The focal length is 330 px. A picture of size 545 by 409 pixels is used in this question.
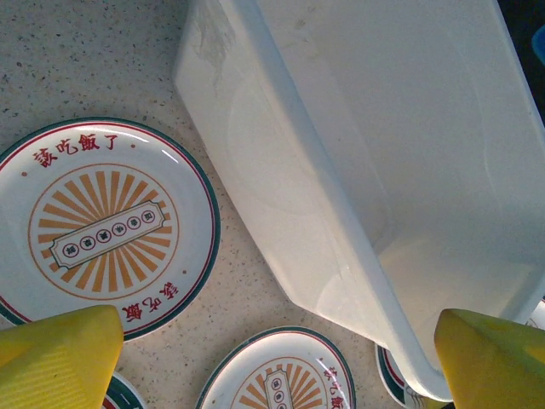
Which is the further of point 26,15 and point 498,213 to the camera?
point 498,213

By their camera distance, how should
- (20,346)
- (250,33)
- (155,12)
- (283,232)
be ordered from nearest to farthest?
(20,346) → (250,33) → (283,232) → (155,12)

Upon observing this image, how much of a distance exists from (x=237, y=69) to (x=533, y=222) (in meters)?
0.284

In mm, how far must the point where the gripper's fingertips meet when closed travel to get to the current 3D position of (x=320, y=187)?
88

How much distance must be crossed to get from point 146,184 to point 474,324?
26.9 centimetres

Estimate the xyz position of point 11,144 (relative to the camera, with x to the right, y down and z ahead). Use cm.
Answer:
(-20.0, -4.6, 25.1)

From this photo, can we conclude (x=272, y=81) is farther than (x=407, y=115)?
No

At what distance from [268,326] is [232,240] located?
0.313ft

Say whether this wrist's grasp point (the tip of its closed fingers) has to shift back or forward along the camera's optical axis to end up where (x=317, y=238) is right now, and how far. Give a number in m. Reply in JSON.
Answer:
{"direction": "forward", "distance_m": 0.122}

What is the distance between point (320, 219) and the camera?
198 mm

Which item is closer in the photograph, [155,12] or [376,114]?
[155,12]

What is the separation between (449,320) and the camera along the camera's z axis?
8.7 cm

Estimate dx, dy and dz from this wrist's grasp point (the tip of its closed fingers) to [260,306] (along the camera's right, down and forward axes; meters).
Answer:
(-0.014, 0.068, 0.240)

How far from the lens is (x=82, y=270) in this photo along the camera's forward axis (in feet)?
0.854

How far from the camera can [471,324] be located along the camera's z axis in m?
0.078

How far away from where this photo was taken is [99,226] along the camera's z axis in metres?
0.269

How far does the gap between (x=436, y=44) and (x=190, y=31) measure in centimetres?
21.9

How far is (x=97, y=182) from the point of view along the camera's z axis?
0.891 ft

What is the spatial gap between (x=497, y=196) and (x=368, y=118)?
0.540ft

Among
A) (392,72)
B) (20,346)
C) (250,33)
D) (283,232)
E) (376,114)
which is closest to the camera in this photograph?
(20,346)

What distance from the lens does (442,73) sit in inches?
12.03

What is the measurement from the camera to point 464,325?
0.261ft

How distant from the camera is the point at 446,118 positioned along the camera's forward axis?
12.61 inches

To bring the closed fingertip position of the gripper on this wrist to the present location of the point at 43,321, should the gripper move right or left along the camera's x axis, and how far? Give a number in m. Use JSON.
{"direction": "left", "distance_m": 0.057}

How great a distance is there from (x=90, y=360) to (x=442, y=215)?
1.201 ft

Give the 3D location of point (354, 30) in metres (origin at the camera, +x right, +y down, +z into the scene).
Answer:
(0.091, -0.193, 0.365)

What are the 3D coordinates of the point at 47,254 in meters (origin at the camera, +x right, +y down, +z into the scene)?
(-0.172, 0.038, 0.251)
